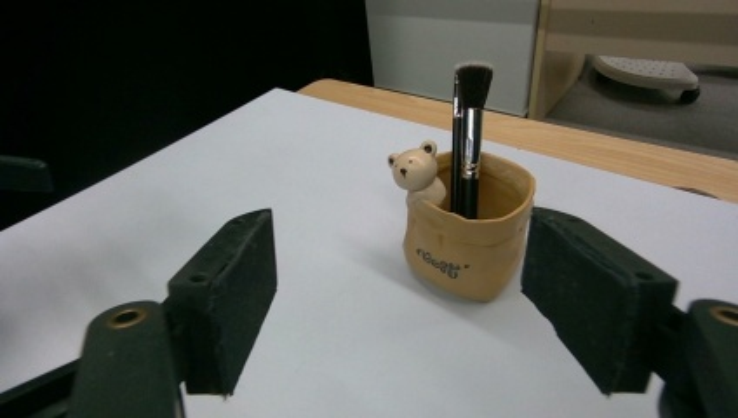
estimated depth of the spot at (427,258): 252mm.
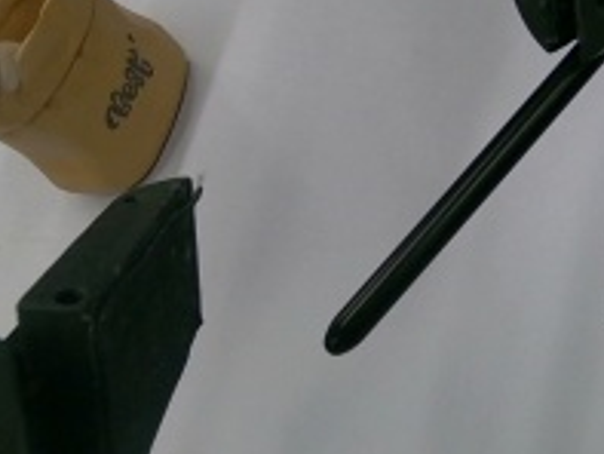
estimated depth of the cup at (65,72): 253mm.
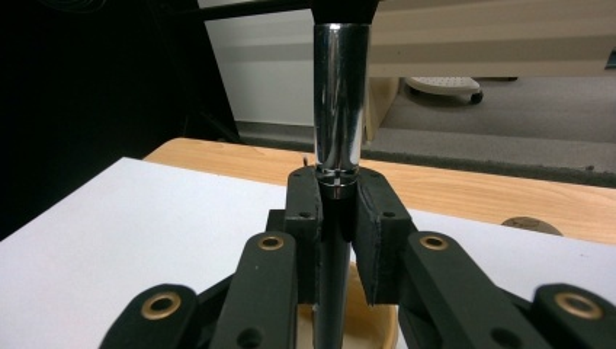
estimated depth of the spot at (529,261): 241mm.
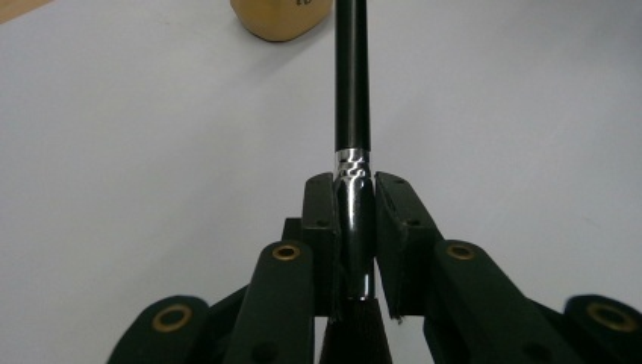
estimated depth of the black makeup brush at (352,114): 91mm.
